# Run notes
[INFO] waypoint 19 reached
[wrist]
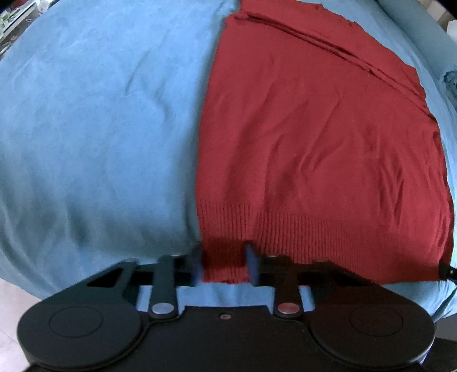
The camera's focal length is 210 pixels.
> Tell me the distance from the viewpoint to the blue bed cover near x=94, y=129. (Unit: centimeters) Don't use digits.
sixteen centimetres
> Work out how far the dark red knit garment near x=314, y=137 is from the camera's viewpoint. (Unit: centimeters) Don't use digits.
eighteen centimetres
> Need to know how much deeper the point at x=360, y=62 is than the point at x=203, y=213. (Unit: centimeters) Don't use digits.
ten centimetres
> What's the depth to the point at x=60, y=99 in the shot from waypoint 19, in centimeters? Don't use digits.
sixteen centimetres
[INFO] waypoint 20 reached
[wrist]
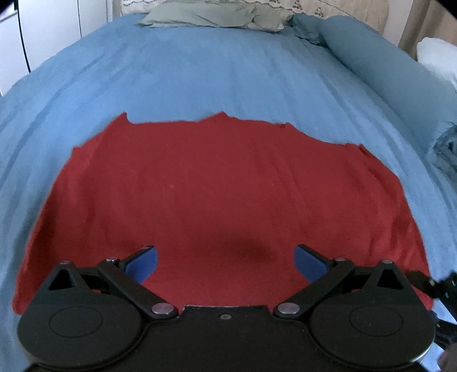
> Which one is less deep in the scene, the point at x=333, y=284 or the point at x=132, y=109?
the point at x=333, y=284
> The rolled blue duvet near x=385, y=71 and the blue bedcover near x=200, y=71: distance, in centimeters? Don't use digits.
fifty-five centimetres
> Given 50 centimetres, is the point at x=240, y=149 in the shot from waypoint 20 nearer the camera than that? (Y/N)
Y
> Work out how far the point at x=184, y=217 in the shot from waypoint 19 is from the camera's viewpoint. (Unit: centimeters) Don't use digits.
fifteen centimetres
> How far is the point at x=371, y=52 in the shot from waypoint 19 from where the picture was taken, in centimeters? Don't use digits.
twenty-seven centimetres
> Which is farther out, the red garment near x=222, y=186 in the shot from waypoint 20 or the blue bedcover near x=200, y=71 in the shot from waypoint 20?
the blue bedcover
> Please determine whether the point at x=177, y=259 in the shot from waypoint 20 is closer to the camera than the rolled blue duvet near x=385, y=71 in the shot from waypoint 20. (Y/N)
Y
